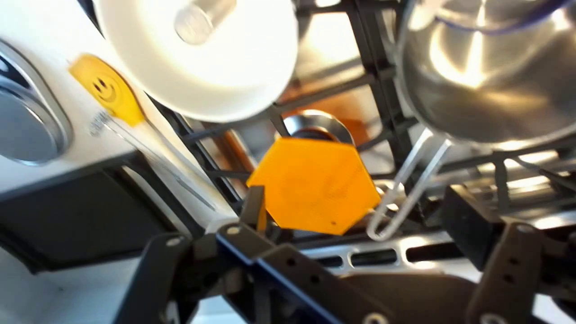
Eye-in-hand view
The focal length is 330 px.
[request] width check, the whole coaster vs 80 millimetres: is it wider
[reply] Yep
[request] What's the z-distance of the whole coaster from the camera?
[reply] 465 millimetres
